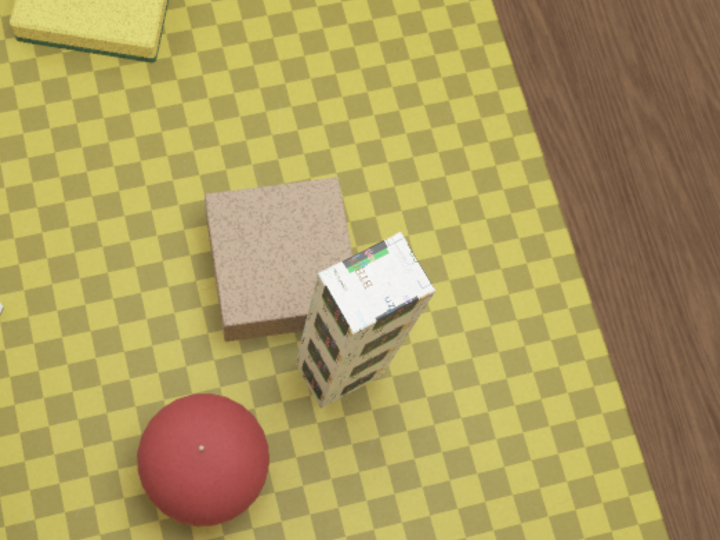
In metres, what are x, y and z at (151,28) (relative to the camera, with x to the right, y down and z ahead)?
(-0.152, -0.176, 0.764)

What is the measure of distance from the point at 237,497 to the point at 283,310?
130 millimetres

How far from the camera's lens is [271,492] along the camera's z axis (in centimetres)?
69.4

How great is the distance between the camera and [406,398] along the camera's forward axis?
725 mm

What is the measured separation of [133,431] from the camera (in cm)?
69.5

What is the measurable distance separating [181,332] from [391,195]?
0.601 ft

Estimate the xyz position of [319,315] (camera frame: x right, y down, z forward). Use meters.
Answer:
(-0.022, 0.025, 0.576)

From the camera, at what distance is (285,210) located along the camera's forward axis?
0.71 metres

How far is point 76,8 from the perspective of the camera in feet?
2.50

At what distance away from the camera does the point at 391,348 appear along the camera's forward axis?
0.64 metres

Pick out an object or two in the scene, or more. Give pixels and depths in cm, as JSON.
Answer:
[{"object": "box", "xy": [274, 253], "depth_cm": 70.1}, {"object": "sponge", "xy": [91, 3], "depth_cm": 76.4}]

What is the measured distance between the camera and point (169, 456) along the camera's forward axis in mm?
621

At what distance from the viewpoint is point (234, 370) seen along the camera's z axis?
28.21 inches
